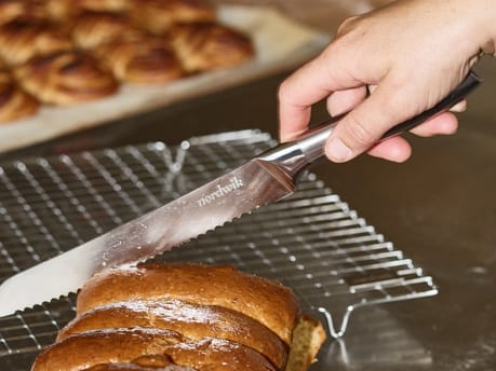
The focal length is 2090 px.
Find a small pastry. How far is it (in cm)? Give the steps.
Location: (66, 78)
Edges: (15, 73), (117, 80)
Size in pixels = sqrt((117 - 15)^2 + (80 - 73)^2) = 102 px
Physical size: about 9.0 cm
Distance from the camera = focal length * physical size / size in pixels = 2090 * 9.0 / 102 = 184.4 cm
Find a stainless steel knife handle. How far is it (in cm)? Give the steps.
Location: (322, 133)
Edges: (258, 159), (480, 81)
Size in pixels = sqrt((480 - 258)^2 + (159 - 81)^2) = 235 px
Physical size: about 14.1 cm
Distance from the camera = focal length * physical size / size in pixels = 2090 * 14.1 / 235 = 125.4 cm
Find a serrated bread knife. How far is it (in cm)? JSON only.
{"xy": [188, 216], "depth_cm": 125.8}
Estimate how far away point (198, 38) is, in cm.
192.0
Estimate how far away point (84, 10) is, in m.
2.011
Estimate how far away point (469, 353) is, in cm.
134.8
